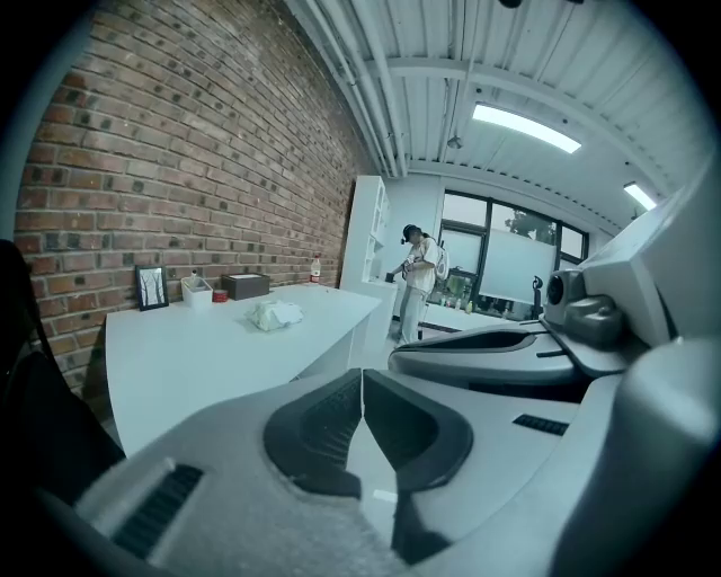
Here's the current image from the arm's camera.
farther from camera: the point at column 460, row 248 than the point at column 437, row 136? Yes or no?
Yes
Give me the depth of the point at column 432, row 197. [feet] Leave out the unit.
8.3
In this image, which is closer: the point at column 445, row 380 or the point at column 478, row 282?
point at column 445, row 380
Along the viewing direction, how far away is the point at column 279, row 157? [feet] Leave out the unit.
2.5
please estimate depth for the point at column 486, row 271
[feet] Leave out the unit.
8.6
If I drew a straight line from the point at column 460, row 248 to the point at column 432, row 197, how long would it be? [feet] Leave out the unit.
3.3
